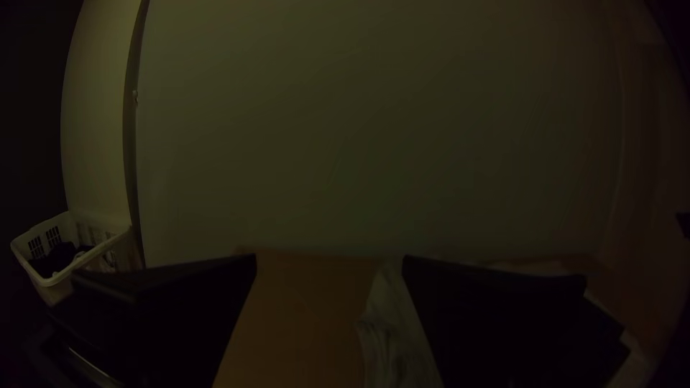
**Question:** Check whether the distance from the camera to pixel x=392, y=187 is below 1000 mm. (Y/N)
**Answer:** Y.

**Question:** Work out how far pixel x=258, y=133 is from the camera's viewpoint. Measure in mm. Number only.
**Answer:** 544

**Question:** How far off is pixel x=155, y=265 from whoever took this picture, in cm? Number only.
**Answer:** 66.8

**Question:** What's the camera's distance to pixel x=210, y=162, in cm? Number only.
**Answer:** 56.6

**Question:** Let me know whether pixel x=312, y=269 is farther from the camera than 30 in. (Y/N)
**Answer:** N.

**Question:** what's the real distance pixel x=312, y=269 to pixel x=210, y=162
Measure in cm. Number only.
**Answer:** 35.7

